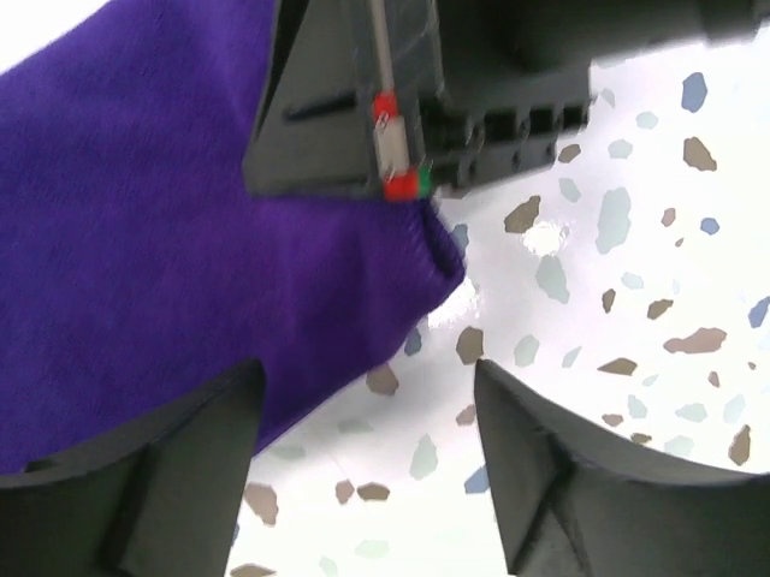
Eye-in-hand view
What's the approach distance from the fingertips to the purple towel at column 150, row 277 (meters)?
0.033 m
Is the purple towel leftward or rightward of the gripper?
left
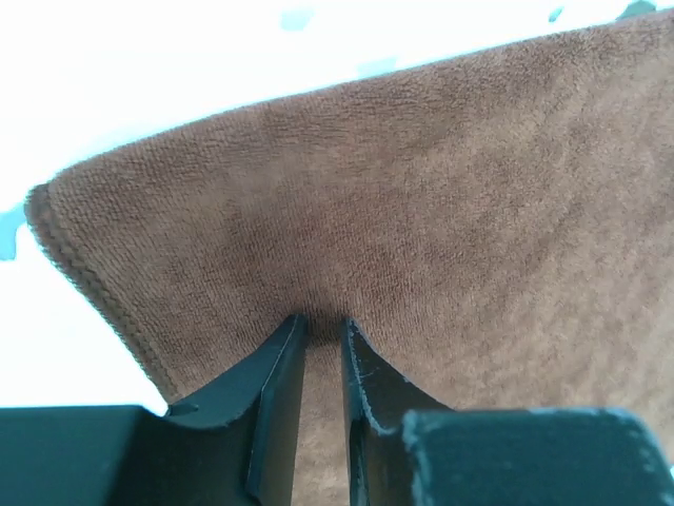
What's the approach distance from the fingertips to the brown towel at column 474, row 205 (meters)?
0.031 m
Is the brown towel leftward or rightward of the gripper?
right
